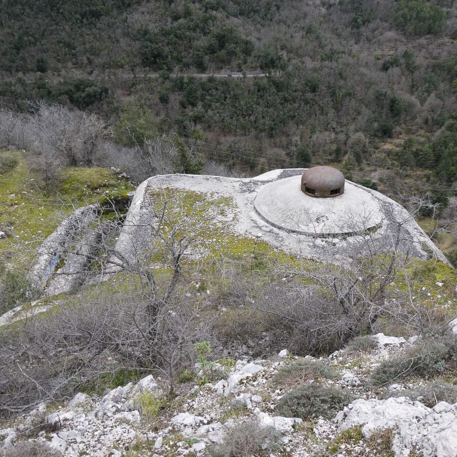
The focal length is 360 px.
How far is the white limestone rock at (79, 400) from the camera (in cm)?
566.4
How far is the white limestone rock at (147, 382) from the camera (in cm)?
586.3
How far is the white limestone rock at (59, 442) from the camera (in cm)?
447.3
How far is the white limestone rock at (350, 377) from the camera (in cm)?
536.3
